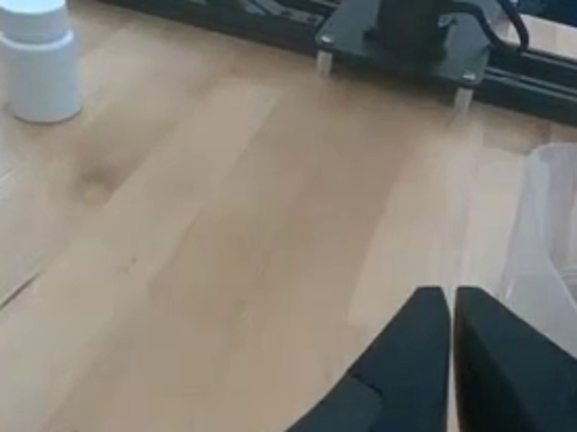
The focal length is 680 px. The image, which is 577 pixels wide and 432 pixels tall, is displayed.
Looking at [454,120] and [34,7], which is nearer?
[34,7]

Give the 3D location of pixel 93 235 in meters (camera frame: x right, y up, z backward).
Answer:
(-0.095, -0.010, -0.355)

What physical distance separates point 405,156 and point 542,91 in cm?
12.8

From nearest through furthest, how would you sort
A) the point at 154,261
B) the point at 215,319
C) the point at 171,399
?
the point at 171,399 < the point at 215,319 < the point at 154,261

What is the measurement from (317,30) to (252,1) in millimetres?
56

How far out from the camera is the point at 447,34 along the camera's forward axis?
0.503 meters

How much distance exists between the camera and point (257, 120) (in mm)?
445

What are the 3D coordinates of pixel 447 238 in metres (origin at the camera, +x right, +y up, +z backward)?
(0.090, -0.012, -0.373)

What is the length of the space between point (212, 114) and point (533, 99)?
0.745ft

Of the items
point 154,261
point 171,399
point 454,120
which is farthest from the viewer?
point 454,120

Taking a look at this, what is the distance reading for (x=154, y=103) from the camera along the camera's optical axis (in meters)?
0.449

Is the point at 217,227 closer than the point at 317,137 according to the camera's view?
Yes

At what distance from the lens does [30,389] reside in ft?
0.938

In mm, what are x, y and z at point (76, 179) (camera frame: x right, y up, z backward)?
(-113, 20, -387)

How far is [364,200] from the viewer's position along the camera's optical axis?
1.286ft

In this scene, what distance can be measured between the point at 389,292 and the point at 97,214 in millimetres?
155

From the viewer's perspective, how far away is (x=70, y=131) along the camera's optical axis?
1.379 feet

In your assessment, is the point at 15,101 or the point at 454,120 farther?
the point at 454,120

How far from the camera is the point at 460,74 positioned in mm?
468

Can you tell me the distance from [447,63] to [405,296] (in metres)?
0.211

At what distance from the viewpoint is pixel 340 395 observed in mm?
70

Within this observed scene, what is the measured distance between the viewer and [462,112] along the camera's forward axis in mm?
476

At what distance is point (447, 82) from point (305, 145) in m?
0.118
